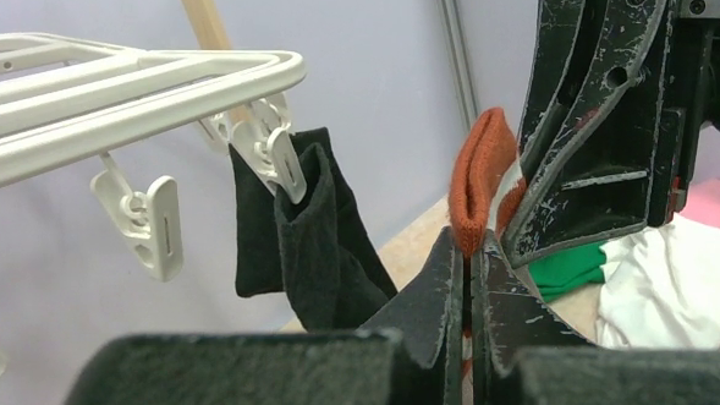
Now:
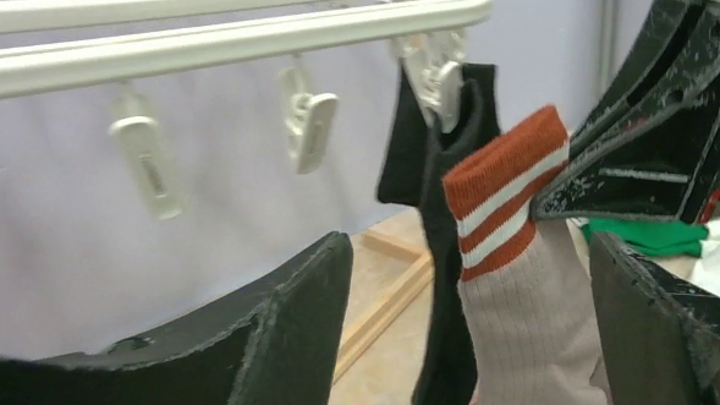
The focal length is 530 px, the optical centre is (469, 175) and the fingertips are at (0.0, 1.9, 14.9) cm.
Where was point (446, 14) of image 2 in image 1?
[255, 82]
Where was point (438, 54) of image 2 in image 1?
[262, 126]
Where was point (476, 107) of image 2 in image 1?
[322, 169]
